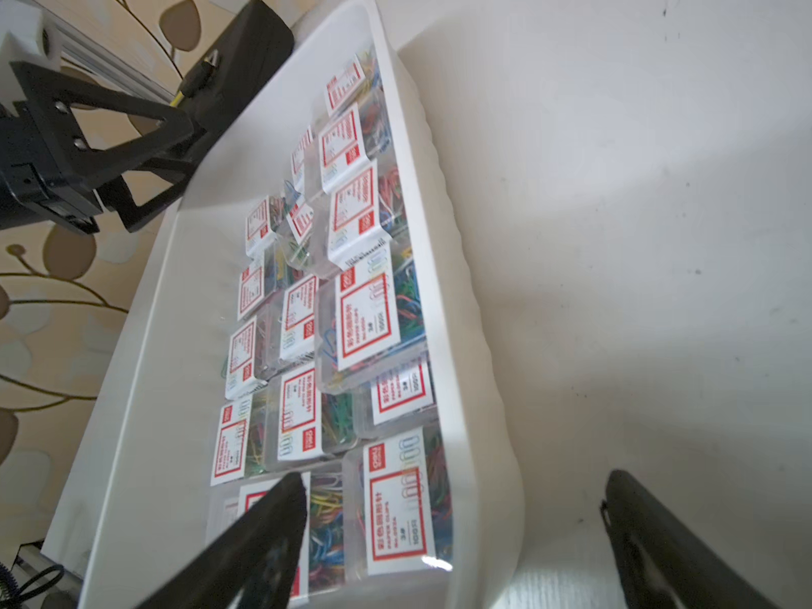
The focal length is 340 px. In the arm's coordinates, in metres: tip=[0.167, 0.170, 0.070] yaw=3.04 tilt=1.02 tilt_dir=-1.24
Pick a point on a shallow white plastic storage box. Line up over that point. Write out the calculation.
Shallow white plastic storage box: at (151, 527)
Spot straight below the gripper: (454, 493)
Gap right in the picture ~ -0.234 m
Gap up in the picture ~ -0.030 m
Picture right, in the arm's axes = (cos(yaw), sin(yaw)) = (cos(3.04), sin(3.04)) = (-0.995, 0.101)
Picture up, in the arm's axes = (-sin(yaw), cos(yaw)) = (-0.101, -0.995)
Move = gap right * picture right + gap up * picture up = -0.234 * (-0.995, 0.101) + (-0.030) * (-0.101, -0.995) = (0.236, 0.006) m
New position = tip + move = (0.167, 0.170) + (0.236, 0.006) = (0.403, 0.176) m
Distance to move = sqrt(0.236**2 + 0.006**2) = 0.236 m
Lined up already (within 0.02 m)? 0.236 >= 0.02, so no
